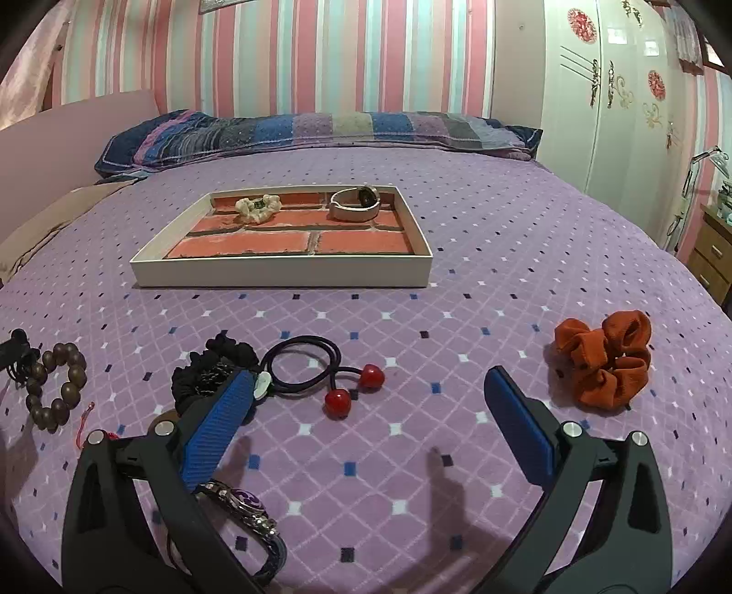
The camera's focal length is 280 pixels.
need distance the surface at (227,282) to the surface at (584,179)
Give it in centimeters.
roughly 170.2 centimeters
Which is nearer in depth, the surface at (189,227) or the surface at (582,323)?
the surface at (582,323)
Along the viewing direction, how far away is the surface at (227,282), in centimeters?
roughly 25.5 centimeters
